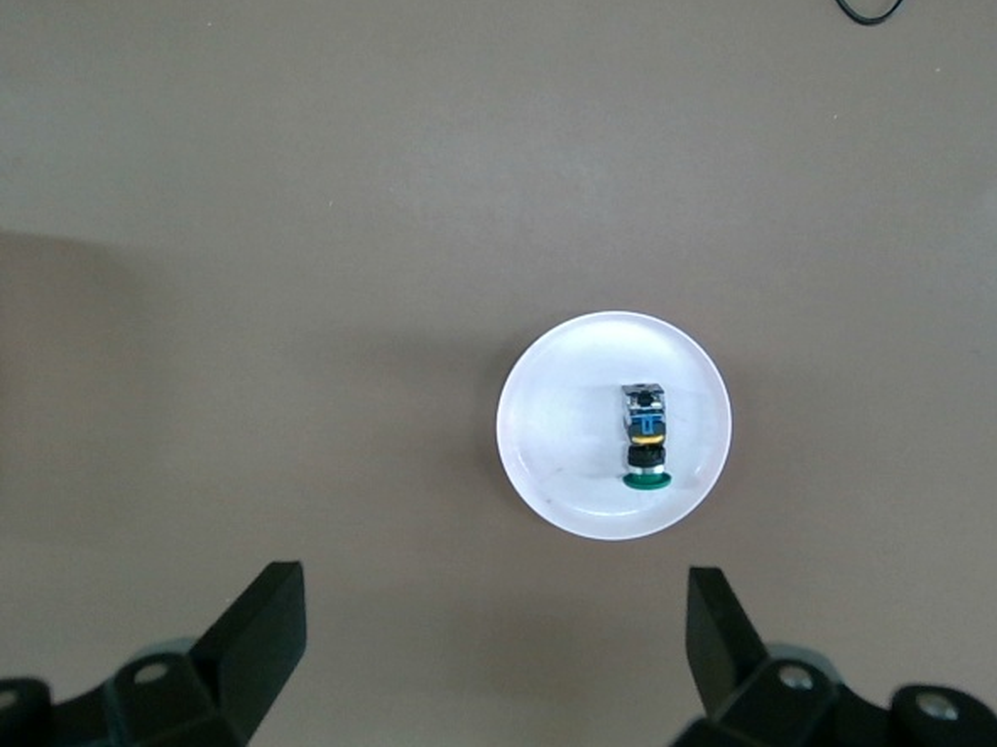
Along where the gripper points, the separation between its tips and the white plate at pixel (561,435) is 36.5 cm.
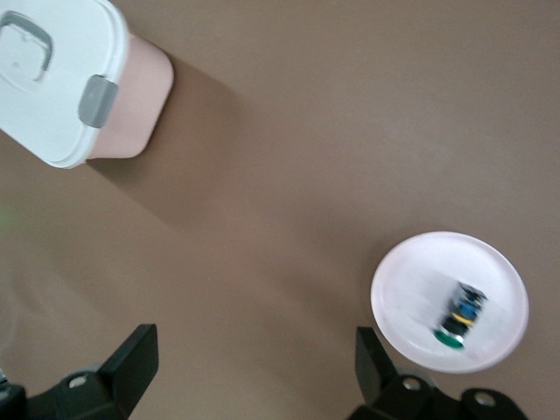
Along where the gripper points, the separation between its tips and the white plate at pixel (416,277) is 29.0 cm.
